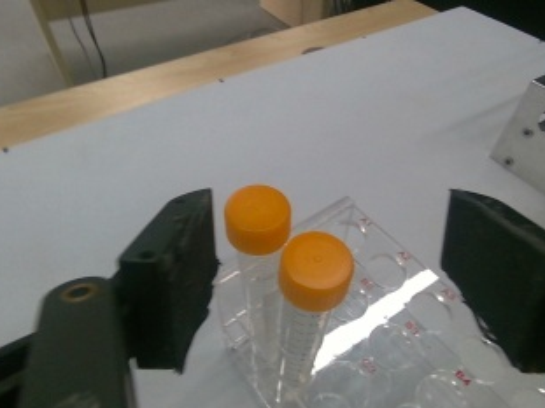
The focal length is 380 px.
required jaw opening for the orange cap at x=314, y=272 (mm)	19
